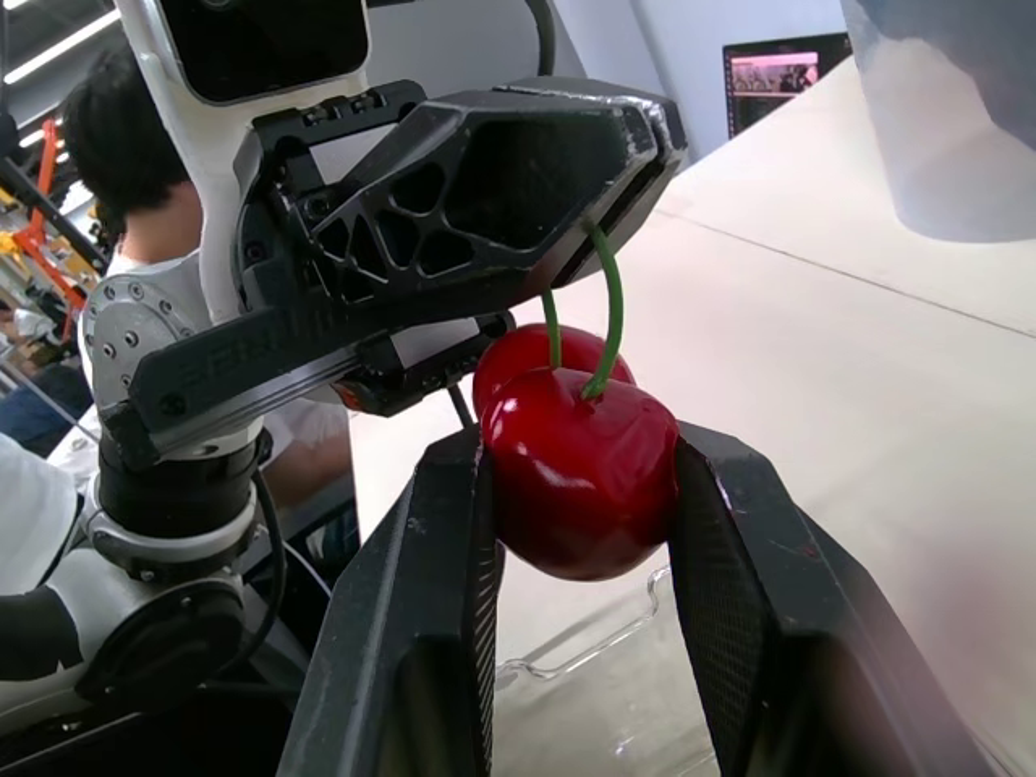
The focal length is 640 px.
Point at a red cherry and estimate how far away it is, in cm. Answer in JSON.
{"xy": [585, 481], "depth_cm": 7.9}
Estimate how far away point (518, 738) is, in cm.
29.2
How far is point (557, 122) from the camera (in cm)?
6.5
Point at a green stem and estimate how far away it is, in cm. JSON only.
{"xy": [612, 347], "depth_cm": 8.5}
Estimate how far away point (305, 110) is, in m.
0.132
